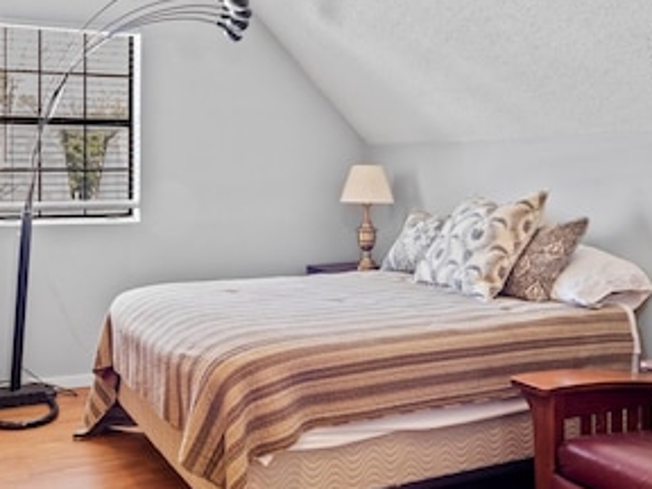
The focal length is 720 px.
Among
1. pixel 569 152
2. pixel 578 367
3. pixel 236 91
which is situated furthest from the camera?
pixel 236 91

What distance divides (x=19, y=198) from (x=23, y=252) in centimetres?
64

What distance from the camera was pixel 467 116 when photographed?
159 inches

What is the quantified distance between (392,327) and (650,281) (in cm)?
132

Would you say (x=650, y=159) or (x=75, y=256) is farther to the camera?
(x=75, y=256)

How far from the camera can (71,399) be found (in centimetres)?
383

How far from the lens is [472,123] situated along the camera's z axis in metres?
4.07

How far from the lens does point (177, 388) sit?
96.3 inches

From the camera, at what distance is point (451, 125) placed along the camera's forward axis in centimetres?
421

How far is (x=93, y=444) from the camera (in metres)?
3.21

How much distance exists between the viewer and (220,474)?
221 cm

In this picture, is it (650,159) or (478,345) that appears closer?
(478,345)

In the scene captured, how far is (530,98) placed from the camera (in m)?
3.62

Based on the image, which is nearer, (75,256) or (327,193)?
(75,256)

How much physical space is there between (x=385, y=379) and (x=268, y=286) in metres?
1.20

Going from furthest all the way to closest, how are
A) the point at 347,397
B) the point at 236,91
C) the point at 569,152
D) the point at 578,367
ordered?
the point at 236,91 → the point at 569,152 → the point at 578,367 → the point at 347,397

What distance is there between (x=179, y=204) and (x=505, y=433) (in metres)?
2.38

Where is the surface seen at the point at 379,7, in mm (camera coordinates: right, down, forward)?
(256, -1204, 3649)

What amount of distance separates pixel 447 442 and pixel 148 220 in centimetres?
234

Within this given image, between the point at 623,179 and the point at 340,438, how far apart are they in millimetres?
1904

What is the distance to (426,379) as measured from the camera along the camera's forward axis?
254cm

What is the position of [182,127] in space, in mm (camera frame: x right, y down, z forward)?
(-897, -724, 4313)

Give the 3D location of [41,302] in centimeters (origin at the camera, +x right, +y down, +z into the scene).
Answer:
(-164, 33, 394)
